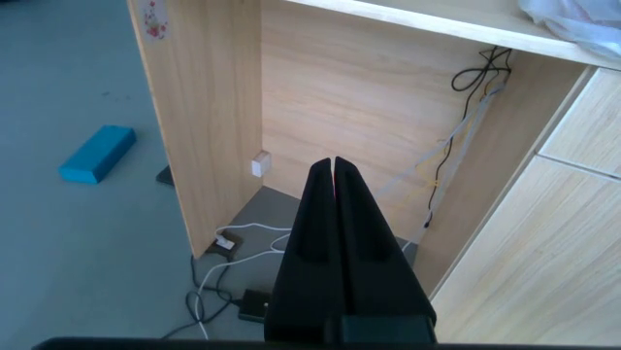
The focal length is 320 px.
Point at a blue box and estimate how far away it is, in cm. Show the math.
Position in the image: (97, 154)
Edge pixels: (72, 181), (128, 127)
Size in pixels = sqrt((128 - 72)^2 + (181 - 127)^2) = 78 px
Physical size ≈ 33.7 cm
Depth = focal length * physical size / size in pixels = 320 * 33.7 / 78 = 138.3 cm
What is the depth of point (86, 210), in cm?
129.6
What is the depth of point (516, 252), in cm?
58.0
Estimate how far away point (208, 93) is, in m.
0.906
